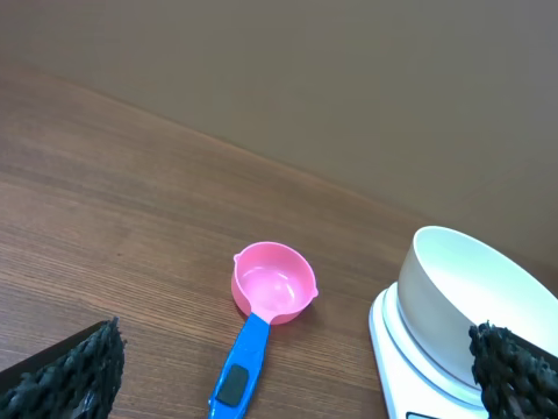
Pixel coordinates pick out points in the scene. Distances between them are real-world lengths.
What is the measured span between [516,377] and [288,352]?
0.252 m

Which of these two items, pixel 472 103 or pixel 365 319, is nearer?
pixel 365 319

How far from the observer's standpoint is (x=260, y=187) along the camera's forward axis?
528mm

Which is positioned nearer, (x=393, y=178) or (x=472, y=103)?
(x=472, y=103)

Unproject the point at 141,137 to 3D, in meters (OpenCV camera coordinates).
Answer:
(-0.183, -0.096, 0.520)

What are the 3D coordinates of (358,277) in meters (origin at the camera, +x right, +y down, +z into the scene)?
(0.094, 0.080, 0.439)

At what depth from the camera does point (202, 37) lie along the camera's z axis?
542 mm

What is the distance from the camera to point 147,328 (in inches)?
11.21

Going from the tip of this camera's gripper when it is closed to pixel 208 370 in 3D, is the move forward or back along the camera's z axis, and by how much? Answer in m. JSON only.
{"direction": "forward", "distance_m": 0.178}

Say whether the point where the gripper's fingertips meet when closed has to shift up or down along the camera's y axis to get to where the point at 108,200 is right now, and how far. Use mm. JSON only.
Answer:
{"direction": "up", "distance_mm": 43}

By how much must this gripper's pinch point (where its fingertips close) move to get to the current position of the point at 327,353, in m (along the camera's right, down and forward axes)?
(0.036, 0.091, 0.231)

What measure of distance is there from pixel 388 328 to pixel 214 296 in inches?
6.25

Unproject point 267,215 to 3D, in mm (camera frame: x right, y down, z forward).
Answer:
(-13, 8, 476)

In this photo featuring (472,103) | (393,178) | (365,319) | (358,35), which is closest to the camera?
(365,319)

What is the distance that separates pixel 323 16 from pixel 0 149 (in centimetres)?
41.6

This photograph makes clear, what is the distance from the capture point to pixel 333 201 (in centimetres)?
58.0

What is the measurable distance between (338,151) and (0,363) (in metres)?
0.500

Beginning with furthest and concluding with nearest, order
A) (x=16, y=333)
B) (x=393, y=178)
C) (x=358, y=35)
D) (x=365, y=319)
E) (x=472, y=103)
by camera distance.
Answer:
(x=393, y=178) > (x=472, y=103) > (x=358, y=35) > (x=365, y=319) > (x=16, y=333)

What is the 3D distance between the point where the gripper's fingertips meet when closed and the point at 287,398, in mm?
211

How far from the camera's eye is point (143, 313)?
0.965ft

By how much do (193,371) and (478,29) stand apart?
55.8 centimetres

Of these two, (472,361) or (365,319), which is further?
(365,319)

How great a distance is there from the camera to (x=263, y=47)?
1.783ft

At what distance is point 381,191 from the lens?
0.645 meters

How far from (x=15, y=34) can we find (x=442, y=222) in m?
0.728

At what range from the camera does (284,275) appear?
370mm

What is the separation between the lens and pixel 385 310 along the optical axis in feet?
1.144
